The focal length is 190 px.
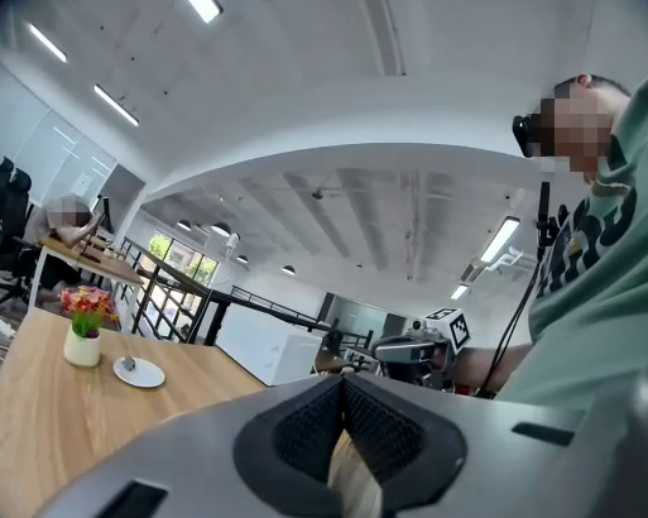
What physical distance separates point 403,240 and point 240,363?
15.154 ft

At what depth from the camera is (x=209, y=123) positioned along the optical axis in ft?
10.012

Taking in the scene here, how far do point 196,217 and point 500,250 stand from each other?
29.586 ft

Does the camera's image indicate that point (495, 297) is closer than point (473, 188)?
No

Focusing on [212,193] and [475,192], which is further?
[212,193]

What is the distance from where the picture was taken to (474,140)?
0.788 m

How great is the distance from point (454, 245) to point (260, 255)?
7.464m

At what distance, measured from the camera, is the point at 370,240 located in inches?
204.04

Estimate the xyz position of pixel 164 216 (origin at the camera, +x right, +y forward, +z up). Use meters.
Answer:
(-5.888, 5.966, 1.670)

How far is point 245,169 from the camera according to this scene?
5.906 feet

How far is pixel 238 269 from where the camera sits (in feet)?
28.602

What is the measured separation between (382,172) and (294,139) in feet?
6.498

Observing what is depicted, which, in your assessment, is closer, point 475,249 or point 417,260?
point 475,249

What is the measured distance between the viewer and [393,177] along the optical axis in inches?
116.36

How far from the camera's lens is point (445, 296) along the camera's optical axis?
550.6cm

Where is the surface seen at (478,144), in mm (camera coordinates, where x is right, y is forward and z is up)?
(805, 767, 636)

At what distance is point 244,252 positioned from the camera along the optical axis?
858.2 cm

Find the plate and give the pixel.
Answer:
(139, 374)
